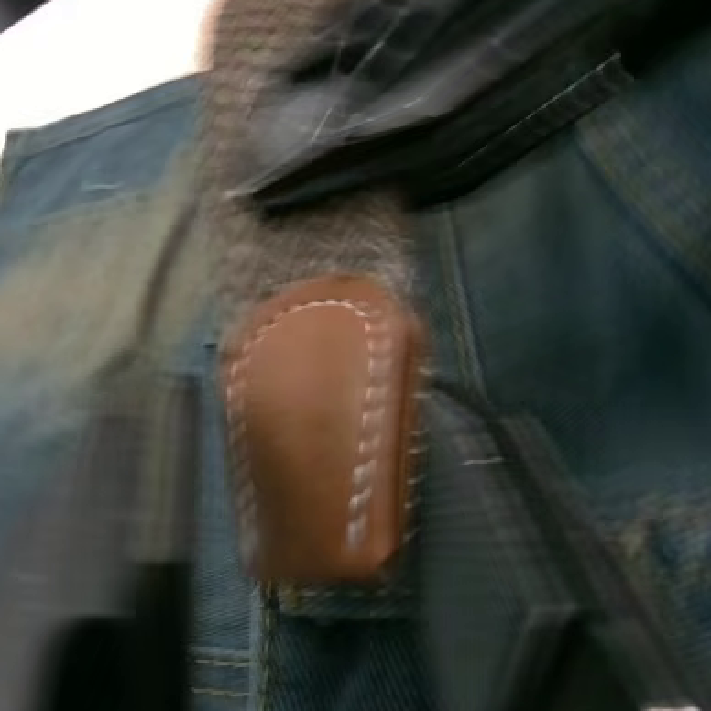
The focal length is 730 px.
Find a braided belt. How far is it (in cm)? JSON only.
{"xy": [325, 422], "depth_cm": 8.9}
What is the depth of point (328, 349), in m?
0.092
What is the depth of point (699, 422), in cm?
13.2
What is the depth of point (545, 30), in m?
0.096
